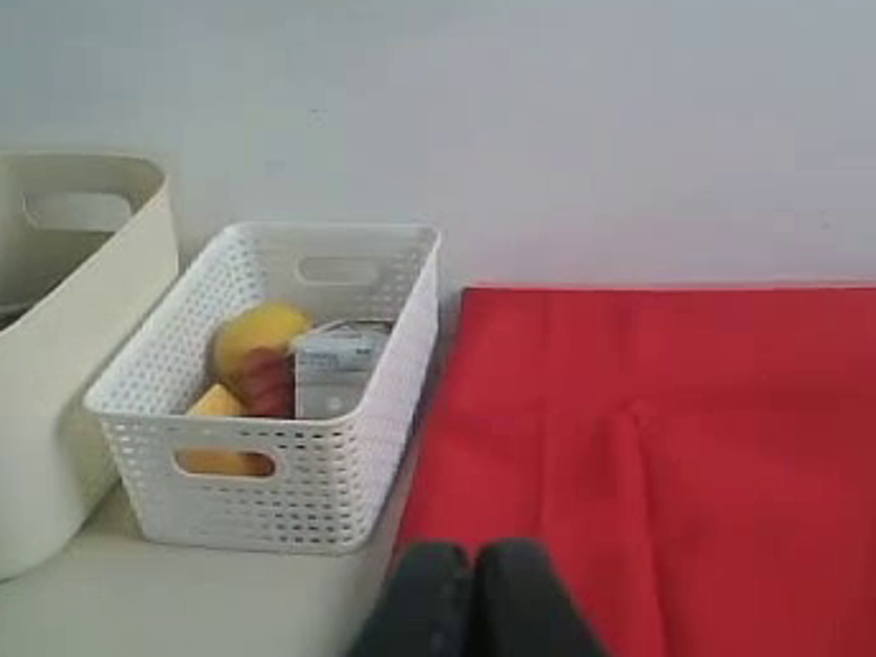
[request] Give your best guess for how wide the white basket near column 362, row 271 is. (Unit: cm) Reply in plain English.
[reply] Width-wise, the white basket near column 362, row 271 comes in at 17.3 centimeters.
